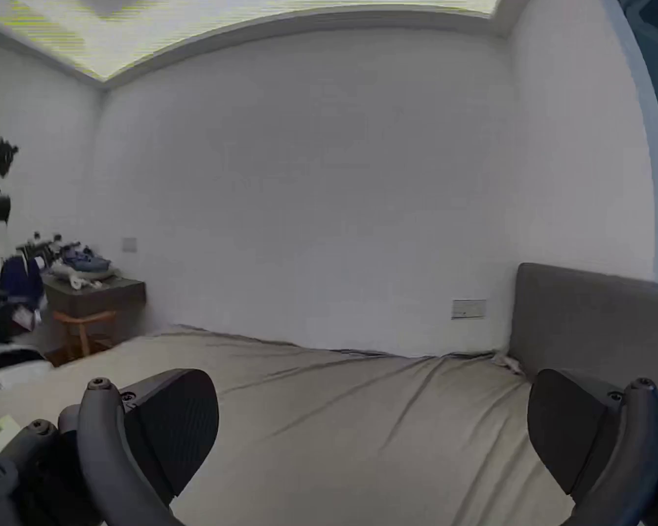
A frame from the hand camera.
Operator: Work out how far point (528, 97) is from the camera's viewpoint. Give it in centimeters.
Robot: About 101.7 cm.
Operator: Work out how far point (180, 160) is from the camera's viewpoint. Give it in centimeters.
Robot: About 158.1 cm.
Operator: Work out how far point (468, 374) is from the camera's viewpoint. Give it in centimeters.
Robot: About 108.2 cm.
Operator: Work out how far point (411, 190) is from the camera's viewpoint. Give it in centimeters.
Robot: About 129.6 cm.
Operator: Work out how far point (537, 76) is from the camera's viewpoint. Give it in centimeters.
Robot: About 87.5 cm.
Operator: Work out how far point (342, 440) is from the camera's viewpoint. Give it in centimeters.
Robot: About 72.4 cm.
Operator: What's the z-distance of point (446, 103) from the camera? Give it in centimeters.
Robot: About 120.8 cm.
